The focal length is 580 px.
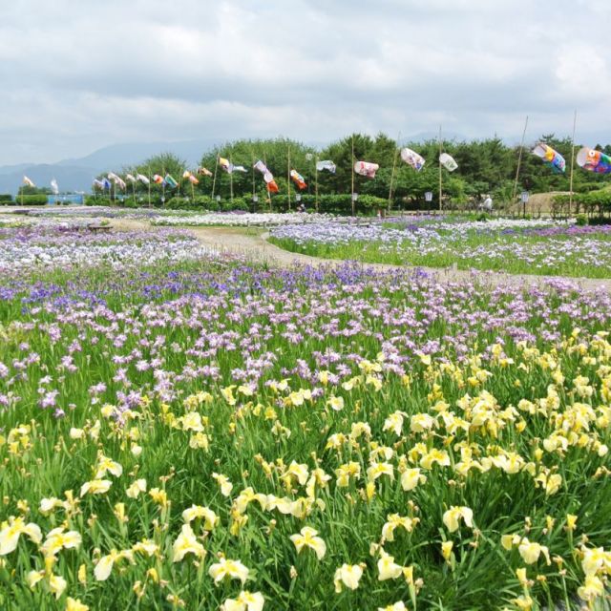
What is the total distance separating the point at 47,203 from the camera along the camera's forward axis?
71125mm

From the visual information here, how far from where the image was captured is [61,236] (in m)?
20.5

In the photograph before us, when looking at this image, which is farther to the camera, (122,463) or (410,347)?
(410,347)

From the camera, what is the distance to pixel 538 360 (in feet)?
13.4

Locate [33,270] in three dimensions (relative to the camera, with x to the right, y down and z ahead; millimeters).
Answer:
(-5328, -684, 11367)

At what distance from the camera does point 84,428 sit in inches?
132

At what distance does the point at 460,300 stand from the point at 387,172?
4006 centimetres

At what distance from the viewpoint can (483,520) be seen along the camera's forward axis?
2.62 m

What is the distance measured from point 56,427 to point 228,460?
1.31 meters

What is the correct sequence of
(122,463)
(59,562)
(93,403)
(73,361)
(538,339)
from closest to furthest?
(59,562) < (122,463) < (93,403) < (73,361) < (538,339)

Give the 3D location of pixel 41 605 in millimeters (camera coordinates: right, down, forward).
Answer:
(-851, 968, 1869)

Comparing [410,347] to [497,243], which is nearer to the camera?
[410,347]

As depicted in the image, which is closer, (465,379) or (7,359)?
(465,379)

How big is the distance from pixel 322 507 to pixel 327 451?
998 mm

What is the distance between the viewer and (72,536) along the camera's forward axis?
204cm

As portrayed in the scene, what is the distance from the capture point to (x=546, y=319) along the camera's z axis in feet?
22.3

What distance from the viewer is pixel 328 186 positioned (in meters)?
51.2

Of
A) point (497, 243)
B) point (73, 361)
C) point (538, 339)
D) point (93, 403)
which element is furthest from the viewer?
point (497, 243)

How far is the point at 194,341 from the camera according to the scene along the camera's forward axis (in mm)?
6062

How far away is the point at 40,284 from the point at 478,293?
6698mm

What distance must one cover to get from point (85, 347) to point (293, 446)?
10.9 feet

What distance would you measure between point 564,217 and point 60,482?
32.2m

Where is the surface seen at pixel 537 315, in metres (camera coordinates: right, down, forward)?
(2.86, 0.12, 7.15)
